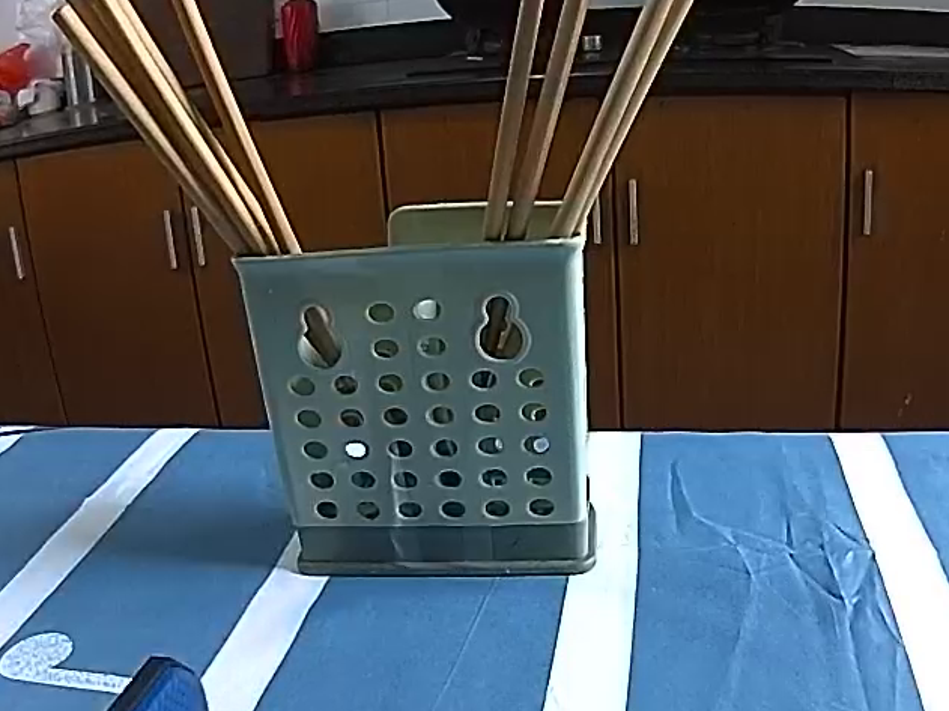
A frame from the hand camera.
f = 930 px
Operator: i want the green perforated utensil holder at (426,370) where the wooden chopstick at (534,17) is. how far left/right, up/down and forward/back in camera terms?
Robot: Right by 0.045 metres / up by 0.107 metres / back by 0.076 metres
Operator: For grasp planning: is the width of the green perforated utensil holder at (426,370) less than 0.17 metres? (yes/no)
Robot: Yes
